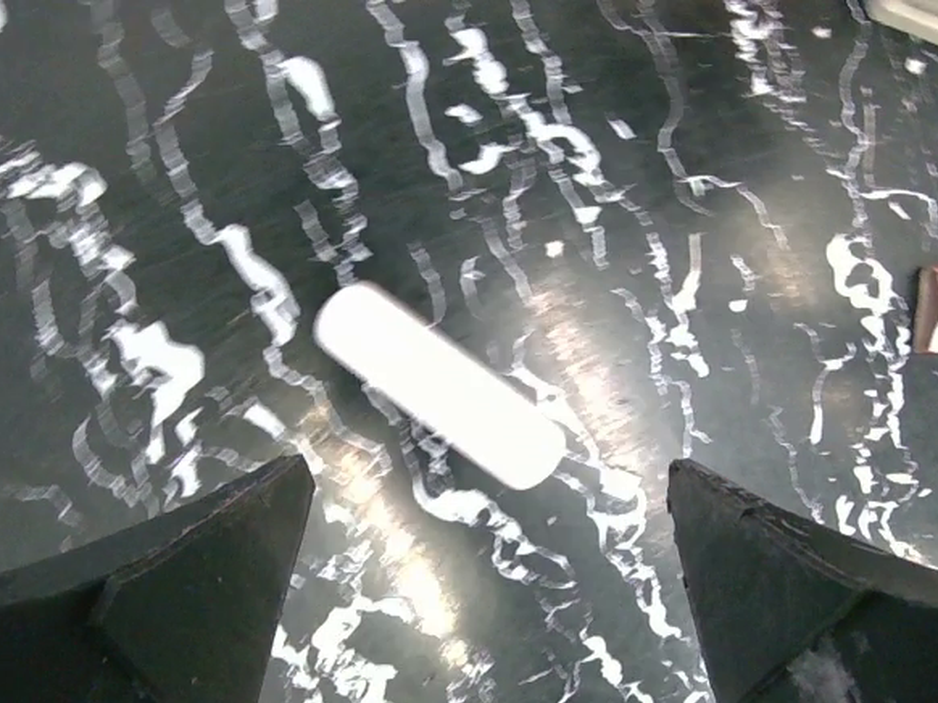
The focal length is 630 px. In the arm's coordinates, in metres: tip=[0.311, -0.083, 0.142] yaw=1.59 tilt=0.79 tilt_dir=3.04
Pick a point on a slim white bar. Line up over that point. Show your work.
Slim white bar: pixel (381, 342)
Going straight down, the gripper lands at: (457, 425)
Error right in the image ≈ -0.027 m
Error up in the image ≈ 0.031 m
Image right, in the arm's axes = (cos(yaw), sin(yaw)) = (cos(1.59), sin(1.59)) = (-0.019, 1.000)
Image up, in the arm's axes = (-sin(yaw), cos(yaw)) = (-1.000, -0.019)
Move = error right × image right + error up × image up = -0.027 × (-0.019, 1.000) + 0.031 × (-1.000, -0.019) = (-0.030, -0.028) m
Goal = tip + move = (0.311, -0.083) + (-0.030, -0.028) = (0.281, -0.111) m
Distance to move = √((-0.030)² + (-0.028)²) = 0.041 m
Lined up before moving (within 0.02 m)? 0.041 ≥ 0.02, so no
